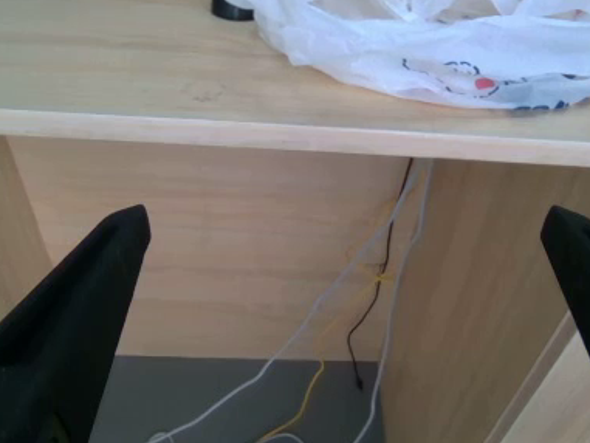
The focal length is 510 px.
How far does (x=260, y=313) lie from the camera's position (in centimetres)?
114.9

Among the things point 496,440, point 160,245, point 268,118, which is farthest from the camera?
point 160,245

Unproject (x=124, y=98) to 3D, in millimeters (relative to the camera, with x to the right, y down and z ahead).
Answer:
(-114, -82, 345)

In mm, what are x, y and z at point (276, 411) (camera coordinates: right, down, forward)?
(-44, 443, 1160)

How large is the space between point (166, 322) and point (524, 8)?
0.99 meters

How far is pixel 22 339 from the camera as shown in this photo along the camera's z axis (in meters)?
0.09

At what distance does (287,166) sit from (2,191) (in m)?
0.48

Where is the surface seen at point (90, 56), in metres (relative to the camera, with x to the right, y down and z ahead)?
(-0.154, -0.124, 0.389)

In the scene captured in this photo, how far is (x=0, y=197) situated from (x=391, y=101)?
74.8 centimetres

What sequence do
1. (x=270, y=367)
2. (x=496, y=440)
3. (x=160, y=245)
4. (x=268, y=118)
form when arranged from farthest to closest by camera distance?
1. (x=270, y=367)
2. (x=160, y=245)
3. (x=496, y=440)
4. (x=268, y=118)

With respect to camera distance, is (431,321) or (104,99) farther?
(431,321)

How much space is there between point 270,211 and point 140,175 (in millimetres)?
241

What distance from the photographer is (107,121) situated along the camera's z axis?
32.8cm

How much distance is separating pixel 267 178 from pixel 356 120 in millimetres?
571

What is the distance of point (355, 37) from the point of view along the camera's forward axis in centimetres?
32.8

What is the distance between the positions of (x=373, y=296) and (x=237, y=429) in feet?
1.43

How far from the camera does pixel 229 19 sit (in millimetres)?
454

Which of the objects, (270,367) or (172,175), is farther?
(270,367)

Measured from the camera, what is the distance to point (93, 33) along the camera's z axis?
16.51 inches

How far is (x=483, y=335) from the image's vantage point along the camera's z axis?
2.124ft

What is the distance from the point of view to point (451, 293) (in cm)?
75.8

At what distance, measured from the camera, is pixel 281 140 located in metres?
0.34

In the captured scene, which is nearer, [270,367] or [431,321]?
[431,321]
